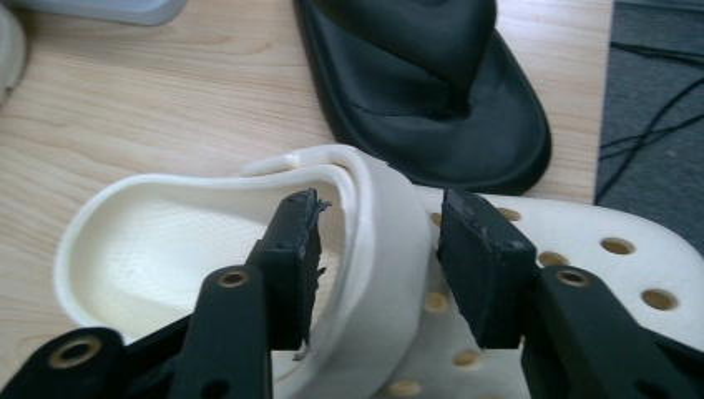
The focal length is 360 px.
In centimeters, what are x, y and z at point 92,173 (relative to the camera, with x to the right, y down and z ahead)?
(-16.7, -1.7, 23.1)

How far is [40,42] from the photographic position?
0.919 ft

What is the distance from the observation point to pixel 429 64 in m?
0.178

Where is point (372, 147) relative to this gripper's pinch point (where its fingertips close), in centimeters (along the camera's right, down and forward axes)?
(0.3, -3.6, 7.7)

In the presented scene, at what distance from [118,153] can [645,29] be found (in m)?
1.265

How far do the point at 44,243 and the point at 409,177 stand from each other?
22.2 centimetres

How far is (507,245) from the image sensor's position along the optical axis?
0.074 meters

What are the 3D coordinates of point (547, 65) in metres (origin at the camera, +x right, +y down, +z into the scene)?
(0.123, -0.084, 0.224)

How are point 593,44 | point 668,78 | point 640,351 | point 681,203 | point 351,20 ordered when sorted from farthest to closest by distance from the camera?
point 668,78 > point 681,203 > point 593,44 > point 351,20 > point 640,351

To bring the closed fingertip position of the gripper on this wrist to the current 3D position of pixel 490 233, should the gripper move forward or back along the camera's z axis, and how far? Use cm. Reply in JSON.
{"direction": "back", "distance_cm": 3.4}

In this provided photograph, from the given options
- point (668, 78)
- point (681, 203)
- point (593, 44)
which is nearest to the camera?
point (593, 44)

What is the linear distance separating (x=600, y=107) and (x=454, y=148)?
10.3cm

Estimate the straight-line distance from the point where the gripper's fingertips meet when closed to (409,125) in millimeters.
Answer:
95

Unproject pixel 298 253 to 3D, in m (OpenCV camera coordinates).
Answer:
(-0.011, 0.011, 0.074)

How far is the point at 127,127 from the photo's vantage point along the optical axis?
0.241 meters

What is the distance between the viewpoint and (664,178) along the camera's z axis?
823 mm

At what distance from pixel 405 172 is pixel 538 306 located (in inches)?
4.66

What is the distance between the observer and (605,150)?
859mm

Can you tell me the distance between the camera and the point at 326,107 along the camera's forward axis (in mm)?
209

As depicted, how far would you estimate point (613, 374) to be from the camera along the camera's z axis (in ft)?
0.161

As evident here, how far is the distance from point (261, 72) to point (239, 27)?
48mm

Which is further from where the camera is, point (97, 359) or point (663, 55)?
point (663, 55)

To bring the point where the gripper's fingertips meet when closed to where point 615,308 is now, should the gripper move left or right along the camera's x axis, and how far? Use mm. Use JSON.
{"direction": "right", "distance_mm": 37}

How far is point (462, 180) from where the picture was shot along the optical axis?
17.6 cm

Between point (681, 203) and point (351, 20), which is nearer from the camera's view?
point (351, 20)

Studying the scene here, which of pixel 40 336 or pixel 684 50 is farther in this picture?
pixel 684 50

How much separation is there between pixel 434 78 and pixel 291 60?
4.06 inches
